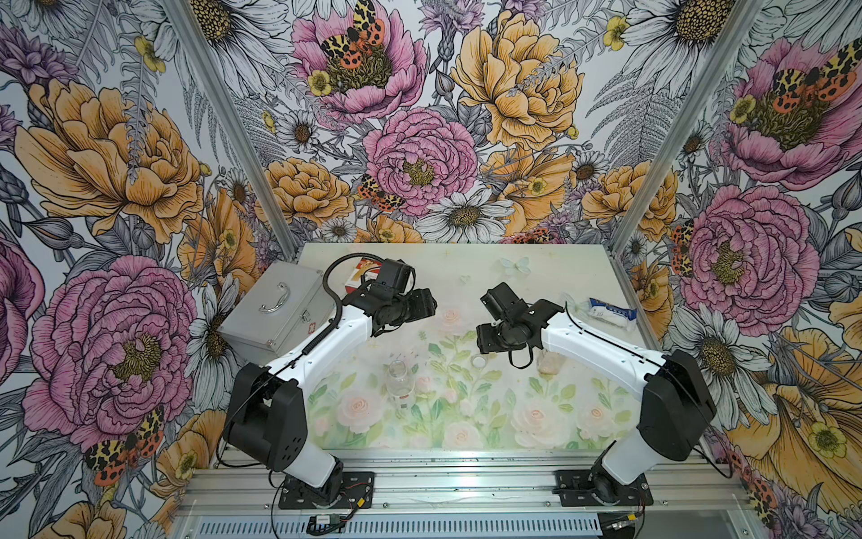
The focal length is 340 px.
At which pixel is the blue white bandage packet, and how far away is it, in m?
(596, 307), 1.041 m
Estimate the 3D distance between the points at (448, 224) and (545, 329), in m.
0.700
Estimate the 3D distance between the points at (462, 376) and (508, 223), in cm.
56.4
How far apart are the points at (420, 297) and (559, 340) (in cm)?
32.2
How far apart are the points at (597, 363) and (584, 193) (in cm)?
74.3
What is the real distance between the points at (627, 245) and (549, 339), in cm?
83.6
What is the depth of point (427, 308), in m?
0.782
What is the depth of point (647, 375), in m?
0.463
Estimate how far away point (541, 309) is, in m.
0.622
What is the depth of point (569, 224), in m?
1.210
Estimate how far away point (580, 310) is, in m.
1.073
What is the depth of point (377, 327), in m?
0.630
